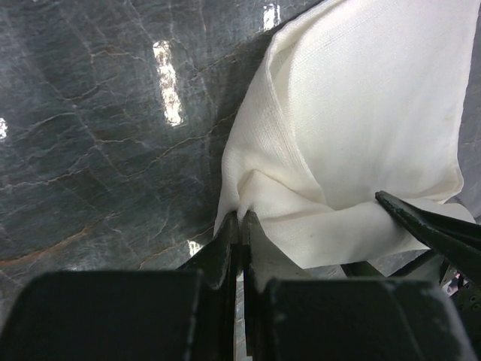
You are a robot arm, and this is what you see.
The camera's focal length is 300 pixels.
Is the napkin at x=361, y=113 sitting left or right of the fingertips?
right
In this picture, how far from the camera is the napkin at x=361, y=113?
6.8 inches
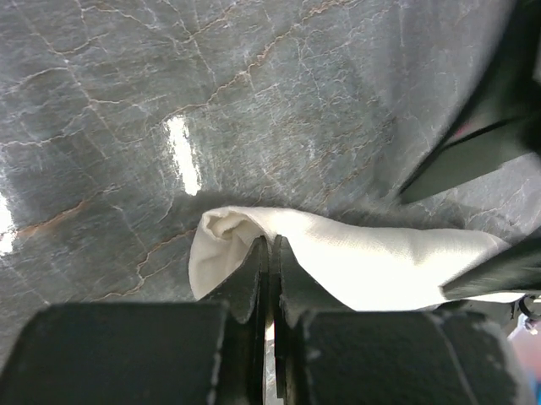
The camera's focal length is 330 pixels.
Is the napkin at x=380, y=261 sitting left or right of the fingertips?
right
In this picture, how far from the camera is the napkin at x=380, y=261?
7.6 inches
